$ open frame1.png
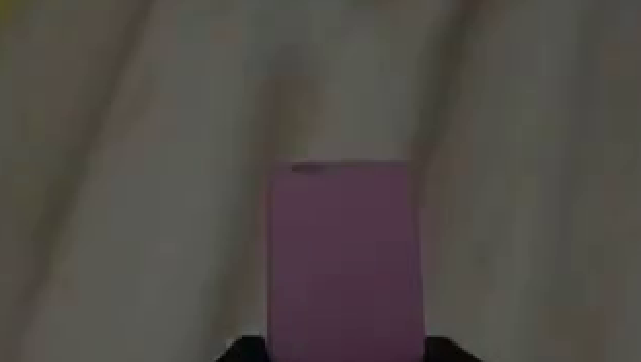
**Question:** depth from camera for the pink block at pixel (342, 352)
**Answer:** Close to 97mm.

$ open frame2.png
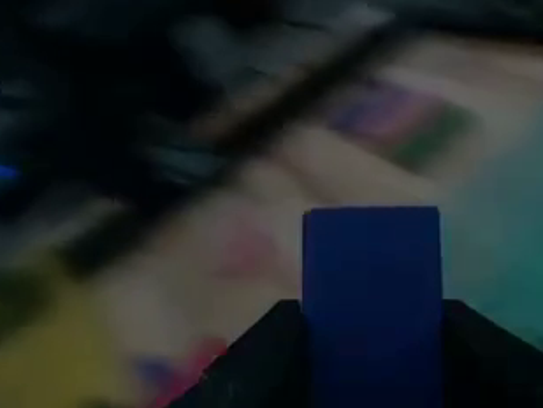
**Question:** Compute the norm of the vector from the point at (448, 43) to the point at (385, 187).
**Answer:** Roughly 231mm in a straight line.

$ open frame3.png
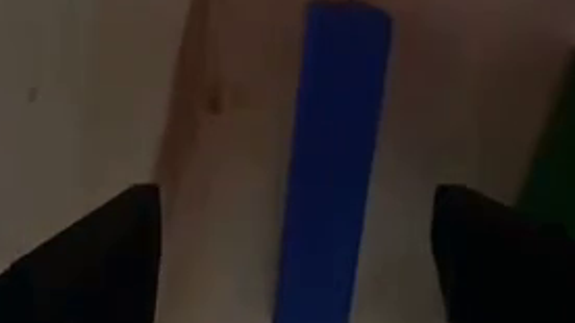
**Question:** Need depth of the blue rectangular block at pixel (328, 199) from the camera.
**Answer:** The blue rectangular block at pixel (328, 199) sits about 136mm away.

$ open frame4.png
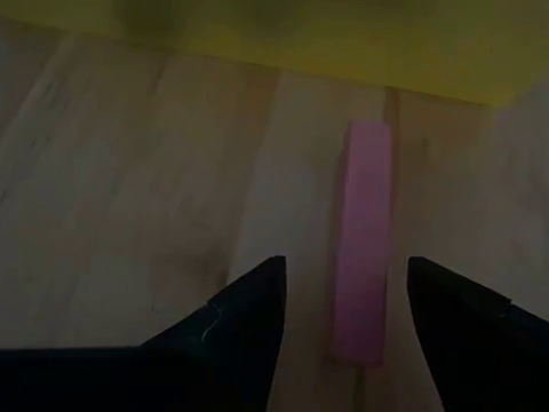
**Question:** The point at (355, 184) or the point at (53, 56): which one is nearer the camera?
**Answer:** The point at (355, 184), it seems.

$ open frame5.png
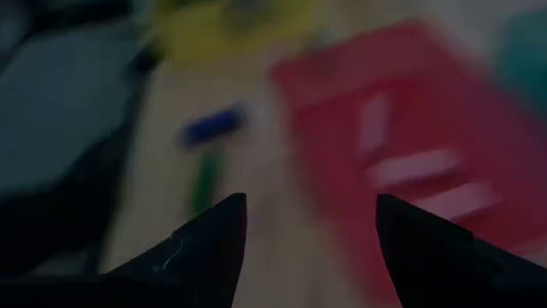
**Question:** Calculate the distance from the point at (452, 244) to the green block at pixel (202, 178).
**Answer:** 303mm or so.

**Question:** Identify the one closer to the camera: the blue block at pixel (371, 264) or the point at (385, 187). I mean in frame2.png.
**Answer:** The blue block at pixel (371, 264), I think.

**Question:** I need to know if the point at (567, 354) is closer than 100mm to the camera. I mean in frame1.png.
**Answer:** no

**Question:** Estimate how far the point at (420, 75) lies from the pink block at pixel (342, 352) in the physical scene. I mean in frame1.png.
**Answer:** I'd say 254mm.

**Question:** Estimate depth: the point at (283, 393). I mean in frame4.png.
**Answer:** It's about 112mm away.

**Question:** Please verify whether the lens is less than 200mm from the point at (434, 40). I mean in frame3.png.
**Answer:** yes

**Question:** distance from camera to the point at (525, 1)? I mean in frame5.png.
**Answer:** The point at (525, 1) sits about 452mm away.

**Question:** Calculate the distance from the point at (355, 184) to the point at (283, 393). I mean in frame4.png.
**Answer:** approx 71mm

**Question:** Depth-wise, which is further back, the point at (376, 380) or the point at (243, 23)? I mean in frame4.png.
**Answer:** The point at (243, 23) is further.

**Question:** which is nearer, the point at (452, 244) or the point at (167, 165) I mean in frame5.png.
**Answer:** The point at (452, 244) is closest.

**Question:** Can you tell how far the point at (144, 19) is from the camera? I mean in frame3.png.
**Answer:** The point at (144, 19) sits about 142mm away.

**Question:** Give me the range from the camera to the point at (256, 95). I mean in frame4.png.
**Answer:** It's about 154mm away.

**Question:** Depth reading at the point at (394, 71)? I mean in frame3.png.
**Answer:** Roughly 146mm from the viewpoint.

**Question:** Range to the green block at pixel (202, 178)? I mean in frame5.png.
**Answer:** It's about 350mm away.

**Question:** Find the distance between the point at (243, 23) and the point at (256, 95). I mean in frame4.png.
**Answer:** 27mm

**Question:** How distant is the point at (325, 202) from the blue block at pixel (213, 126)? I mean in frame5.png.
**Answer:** It comes to 157mm.

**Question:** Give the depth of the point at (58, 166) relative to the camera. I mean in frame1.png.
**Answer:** Depth: 292mm.

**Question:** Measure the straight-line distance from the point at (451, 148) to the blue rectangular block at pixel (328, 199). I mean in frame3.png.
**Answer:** I'd say 33mm.

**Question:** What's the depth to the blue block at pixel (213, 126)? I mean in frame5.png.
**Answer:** The blue block at pixel (213, 126) sits about 382mm away.

